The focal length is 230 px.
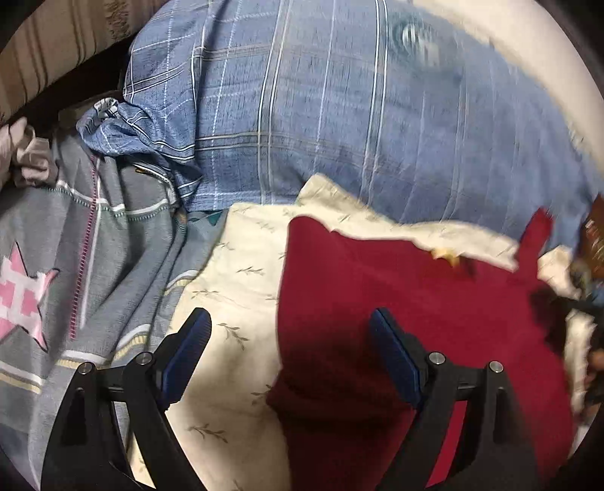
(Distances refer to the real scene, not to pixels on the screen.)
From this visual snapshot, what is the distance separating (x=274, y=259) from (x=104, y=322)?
0.178 metres

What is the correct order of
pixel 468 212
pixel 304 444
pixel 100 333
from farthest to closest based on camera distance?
pixel 468 212 → pixel 100 333 → pixel 304 444

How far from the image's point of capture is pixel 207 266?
0.228 m

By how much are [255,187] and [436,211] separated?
0.281 metres

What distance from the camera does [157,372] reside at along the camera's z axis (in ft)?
0.207

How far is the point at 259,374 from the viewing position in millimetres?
141

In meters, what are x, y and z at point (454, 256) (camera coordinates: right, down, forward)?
(0.226, 0.012, 0.265)

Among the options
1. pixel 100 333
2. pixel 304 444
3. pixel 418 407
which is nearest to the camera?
pixel 418 407

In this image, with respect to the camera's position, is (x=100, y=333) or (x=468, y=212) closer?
(x=100, y=333)

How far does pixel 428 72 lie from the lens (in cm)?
23.8

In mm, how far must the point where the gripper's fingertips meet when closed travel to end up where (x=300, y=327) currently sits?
22

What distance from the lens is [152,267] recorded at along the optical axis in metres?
0.214

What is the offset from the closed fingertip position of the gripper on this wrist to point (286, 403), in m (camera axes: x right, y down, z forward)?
(-0.003, 0.060, -0.011)

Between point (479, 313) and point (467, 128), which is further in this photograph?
point (467, 128)

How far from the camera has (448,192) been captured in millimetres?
296

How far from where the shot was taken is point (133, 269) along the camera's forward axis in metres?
0.211

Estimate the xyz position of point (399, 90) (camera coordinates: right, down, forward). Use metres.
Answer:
(0.158, -0.231, 0.257)

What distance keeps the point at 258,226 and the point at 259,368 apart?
0.174 meters

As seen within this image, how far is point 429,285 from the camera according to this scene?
0.683 ft

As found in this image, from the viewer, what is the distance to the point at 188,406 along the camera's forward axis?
0.115 m

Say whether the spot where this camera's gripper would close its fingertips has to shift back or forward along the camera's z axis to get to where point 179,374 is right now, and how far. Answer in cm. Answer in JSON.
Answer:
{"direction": "back", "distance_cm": 5.9}

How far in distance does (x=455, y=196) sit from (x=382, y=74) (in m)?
0.218

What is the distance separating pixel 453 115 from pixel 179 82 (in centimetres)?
42.4

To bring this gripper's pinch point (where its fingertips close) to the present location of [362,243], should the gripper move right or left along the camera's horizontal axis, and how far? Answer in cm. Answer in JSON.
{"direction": "right", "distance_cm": 8.1}

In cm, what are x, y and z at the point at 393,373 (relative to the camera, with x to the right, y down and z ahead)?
(4.2, 5.2, 7.9)

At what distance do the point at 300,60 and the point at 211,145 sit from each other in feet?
0.592

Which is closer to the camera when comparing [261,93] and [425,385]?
[425,385]
